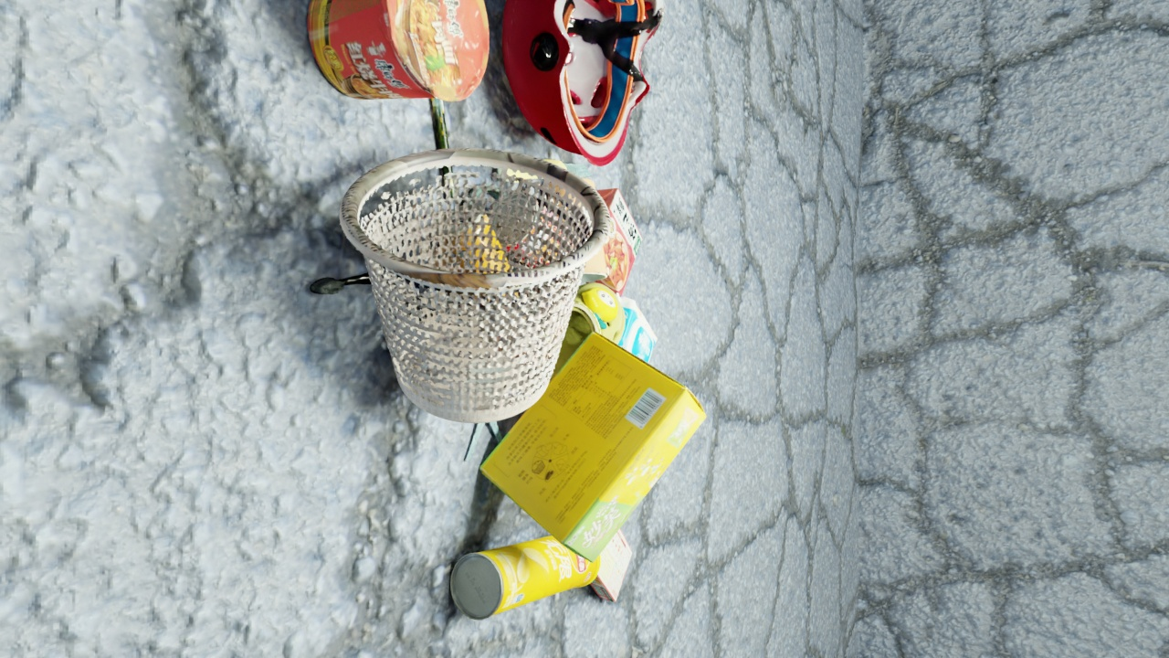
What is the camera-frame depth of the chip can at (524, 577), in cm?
96.8
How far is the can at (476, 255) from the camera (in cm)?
89.7
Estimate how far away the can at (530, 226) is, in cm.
94.0
